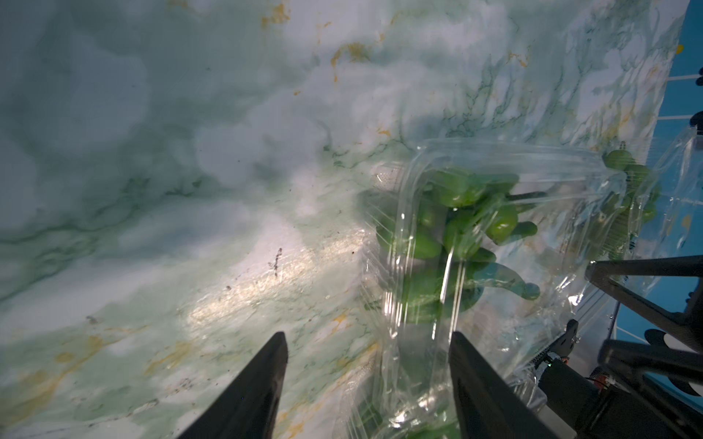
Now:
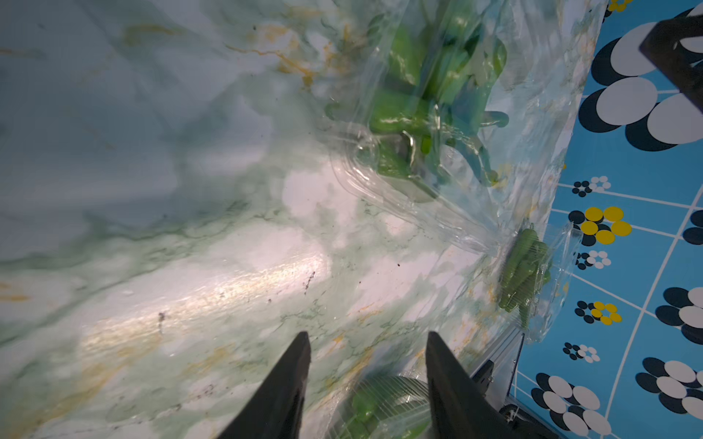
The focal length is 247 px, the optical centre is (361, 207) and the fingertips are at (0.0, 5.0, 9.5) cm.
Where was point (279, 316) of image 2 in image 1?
[248, 303]
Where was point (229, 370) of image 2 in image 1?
[203, 363]
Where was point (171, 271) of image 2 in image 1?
[79, 271]
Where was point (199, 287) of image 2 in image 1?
[127, 284]
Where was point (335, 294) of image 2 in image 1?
[320, 270]
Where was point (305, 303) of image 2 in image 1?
[279, 285]
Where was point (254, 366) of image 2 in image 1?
[235, 356]
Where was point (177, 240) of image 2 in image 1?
[71, 236]
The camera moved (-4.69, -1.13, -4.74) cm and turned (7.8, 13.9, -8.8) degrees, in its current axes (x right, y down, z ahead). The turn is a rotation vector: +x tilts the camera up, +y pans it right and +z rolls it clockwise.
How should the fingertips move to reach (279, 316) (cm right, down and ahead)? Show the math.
In image 1: (248, 303)
Lens distortion: small
Without the rotation = (248, 303) rotated by (-7.8, -13.9, 8.8) degrees = (132, 337)
Shift in x = 132 - 279 = -147 px
Pixels from centre = 132 - 361 = -229 px
Depth = (focal length × move right - pixels from centre × move ahead) / shift = (247 × (-4.69) - (-229) × (-4.74)) / (-147) = (-1158.43 - 1085.46) / (-147) = -2243.89 / (-147) = 15.3 cm
Right of the camera ≈ -5.2 cm
Down from the camera ≈ 6.4 cm
Offset = (right, down, depth) - fingertips = (-5.2, 6.4, 15.3) - (0.0, 5.0, 9.5) = (-5.2, 1.4, 5.8) cm
If I closed now, would that point be between the fingertips? no
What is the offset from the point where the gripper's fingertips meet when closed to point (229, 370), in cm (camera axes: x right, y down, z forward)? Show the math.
In image 1: (203, 363)
Lens distortion: small
Without the rotation = (203, 363) rotated by (-7.8, -13.9, 8.8) degrees = (36, 422)
Shift in x = 36 - 229 = -193 px
Pixels from centre = 36 - 361 = -325 px
Depth = (focal length × move right - pixels from centre × move ahead) / shift = (247 × (-4.69) - (-325) × (-4.74)) / (-193) = (-1158.43 - 1540.5) / (-193) = -2698.93 / (-193) = 14.0 cm
Right of the camera ≈ -7.6 cm
Down from the camera ≈ 8.7 cm
Offset = (right, down, depth) - fingertips = (-7.6, 8.7, 14.0) - (0.0, 5.0, 9.5) = (-7.6, 3.7, 4.5) cm
If I closed now, would that point be between the fingertips? no
